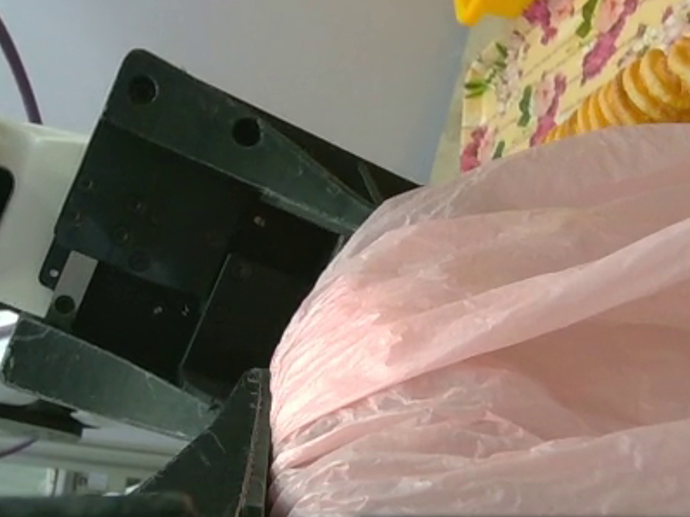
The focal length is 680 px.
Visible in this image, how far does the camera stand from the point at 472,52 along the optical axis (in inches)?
28.17

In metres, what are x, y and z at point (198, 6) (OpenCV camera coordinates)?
(-0.153, -0.260, 0.705)

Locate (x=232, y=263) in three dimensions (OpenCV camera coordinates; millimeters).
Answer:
(-33, 2, 198)

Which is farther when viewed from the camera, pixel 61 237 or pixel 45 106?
pixel 45 106

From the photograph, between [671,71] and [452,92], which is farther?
[452,92]

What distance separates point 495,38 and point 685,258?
22.59 inches

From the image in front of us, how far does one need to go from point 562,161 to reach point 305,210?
0.062 meters

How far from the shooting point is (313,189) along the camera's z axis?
0.561 ft

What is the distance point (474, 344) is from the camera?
0.105m

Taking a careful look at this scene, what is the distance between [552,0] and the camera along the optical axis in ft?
1.863

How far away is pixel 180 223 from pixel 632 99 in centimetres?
30.8

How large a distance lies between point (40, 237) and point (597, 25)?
0.438 meters

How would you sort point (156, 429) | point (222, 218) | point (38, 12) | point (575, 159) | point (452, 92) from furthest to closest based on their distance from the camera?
point (452, 92)
point (38, 12)
point (222, 218)
point (156, 429)
point (575, 159)

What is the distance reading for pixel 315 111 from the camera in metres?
0.755

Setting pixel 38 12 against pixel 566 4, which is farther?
pixel 38 12

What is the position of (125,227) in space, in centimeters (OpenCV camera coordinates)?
(-6.5, -0.9, 19.6)

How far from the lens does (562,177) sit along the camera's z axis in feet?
0.463

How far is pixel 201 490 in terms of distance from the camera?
0.079m

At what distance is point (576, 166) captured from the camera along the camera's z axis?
143mm

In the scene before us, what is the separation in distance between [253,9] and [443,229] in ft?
2.138

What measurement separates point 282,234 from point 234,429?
4.08 inches

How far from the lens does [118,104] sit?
183mm

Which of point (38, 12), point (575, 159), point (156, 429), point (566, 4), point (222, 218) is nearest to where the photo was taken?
point (575, 159)
